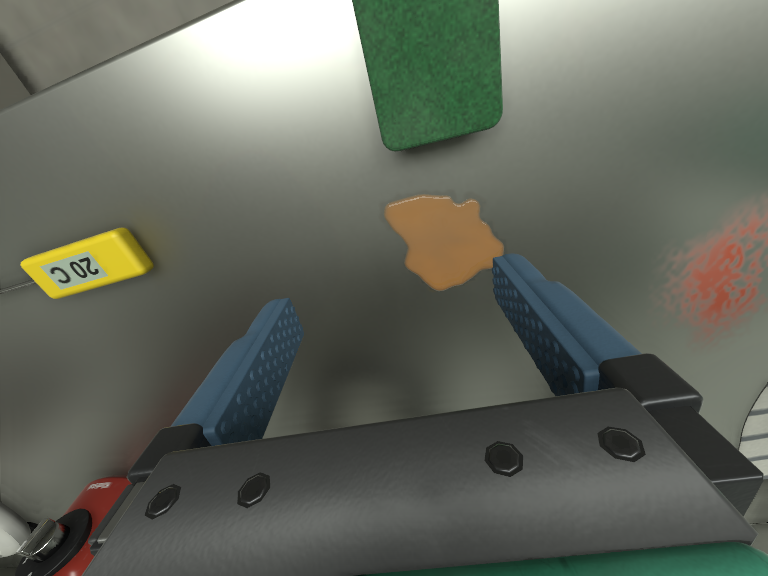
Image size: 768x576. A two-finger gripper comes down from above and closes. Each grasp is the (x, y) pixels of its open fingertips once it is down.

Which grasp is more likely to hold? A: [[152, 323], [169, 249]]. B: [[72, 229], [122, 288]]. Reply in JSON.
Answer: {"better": "B", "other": "slips"}

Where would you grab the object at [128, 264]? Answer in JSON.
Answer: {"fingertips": [[66, 227], [118, 291]]}

